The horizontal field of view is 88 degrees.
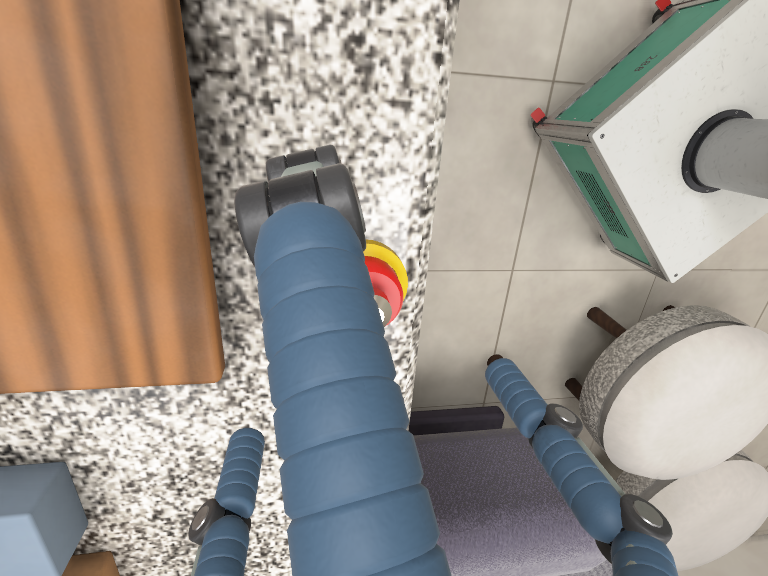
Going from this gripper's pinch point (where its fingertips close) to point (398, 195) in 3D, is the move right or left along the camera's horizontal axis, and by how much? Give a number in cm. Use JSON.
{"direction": "right", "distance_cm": 2.1}

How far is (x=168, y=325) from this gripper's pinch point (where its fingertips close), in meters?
0.145

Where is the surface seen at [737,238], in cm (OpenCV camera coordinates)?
(134.8, -18.9, 151.0)

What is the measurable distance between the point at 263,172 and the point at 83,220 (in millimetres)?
103

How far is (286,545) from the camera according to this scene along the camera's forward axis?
16.56 inches

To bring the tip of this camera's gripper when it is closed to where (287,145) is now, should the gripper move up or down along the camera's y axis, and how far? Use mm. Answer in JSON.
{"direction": "up", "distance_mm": 116}

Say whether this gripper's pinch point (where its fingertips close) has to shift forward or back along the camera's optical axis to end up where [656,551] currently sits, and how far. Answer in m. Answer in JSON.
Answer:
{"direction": "back", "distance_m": 0.065}

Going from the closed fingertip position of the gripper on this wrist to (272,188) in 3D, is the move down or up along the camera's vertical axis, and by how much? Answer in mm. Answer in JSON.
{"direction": "up", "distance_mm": 39}

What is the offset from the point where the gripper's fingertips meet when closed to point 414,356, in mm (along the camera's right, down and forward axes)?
(38, 38, 183)

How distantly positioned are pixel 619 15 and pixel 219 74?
132.4 cm

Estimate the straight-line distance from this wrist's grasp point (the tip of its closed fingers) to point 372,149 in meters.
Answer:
0.148

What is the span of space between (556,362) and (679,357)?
0.494 metres

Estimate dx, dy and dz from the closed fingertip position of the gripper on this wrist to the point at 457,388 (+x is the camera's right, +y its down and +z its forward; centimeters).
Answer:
(30.8, 38.2, 142.6)

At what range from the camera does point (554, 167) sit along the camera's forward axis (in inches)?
49.99

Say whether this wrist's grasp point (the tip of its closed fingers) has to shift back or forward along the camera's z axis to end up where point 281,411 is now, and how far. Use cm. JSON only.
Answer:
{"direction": "back", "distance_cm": 13.0}

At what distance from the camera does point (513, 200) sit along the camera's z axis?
50.98 inches

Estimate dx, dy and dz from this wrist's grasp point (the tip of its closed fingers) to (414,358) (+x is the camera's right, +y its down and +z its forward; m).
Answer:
(0.039, 0.040, 0.184)

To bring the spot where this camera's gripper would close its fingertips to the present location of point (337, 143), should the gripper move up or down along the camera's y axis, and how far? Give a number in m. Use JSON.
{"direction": "up", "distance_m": 0.119}

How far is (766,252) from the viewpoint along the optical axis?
156.3cm

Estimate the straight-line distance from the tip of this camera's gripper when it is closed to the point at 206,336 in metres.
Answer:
0.133
